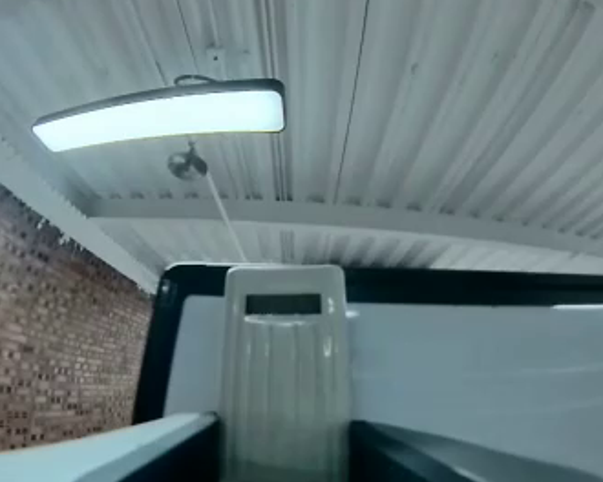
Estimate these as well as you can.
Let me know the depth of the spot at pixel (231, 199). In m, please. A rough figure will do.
2.2 metres.

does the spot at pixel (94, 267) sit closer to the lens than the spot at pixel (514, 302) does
No

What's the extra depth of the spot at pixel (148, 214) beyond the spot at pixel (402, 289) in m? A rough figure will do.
The gap is 2.0 metres.

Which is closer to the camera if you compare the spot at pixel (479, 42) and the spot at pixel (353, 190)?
The nearer one is the spot at pixel (479, 42).

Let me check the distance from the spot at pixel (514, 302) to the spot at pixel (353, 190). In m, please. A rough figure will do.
About 1.9 metres apart.

